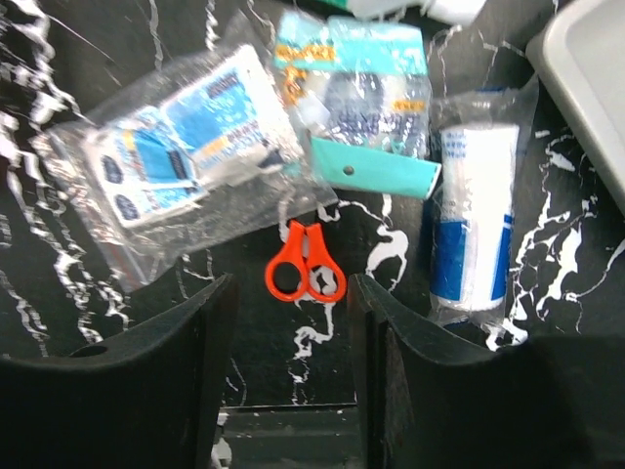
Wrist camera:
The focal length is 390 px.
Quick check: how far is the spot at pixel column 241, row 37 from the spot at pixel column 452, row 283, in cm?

That's roughly 14.5 cm.

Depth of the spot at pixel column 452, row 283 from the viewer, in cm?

The depth is 17.2 cm.

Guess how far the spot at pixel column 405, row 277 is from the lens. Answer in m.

Roughly 0.201 m from the viewpoint.

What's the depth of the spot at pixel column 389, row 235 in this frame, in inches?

It's about 7.6 in away.

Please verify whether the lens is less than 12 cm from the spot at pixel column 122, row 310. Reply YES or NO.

NO

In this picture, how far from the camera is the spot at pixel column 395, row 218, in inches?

The depth is 7.5 in.

